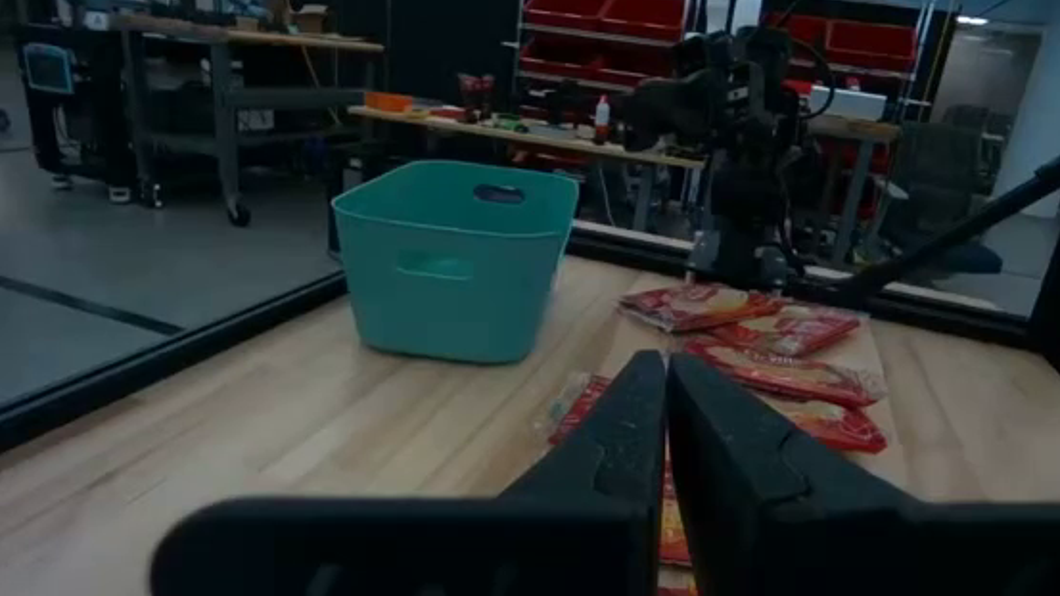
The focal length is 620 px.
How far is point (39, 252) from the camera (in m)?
2.672
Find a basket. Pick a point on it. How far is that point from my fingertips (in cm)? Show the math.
Where the fingertips would meet: at (673, 382), depth: about 11.0 cm
Basket: at (493, 248), depth: about 48.1 cm
Forward = object depth - fingertip depth = 48.1 - 11.0 = 37.1 cm
Right of the fingertips: about -10.4 cm
Down from the fingertips: about -3.9 cm
Distance = sqrt(forward^2 + right^2 + down^2) = sqrt(37.1^2 + (-10.4)^2 + (-3.9)^2) = 38.7 cm
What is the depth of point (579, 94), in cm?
344.5
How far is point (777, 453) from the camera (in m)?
0.068
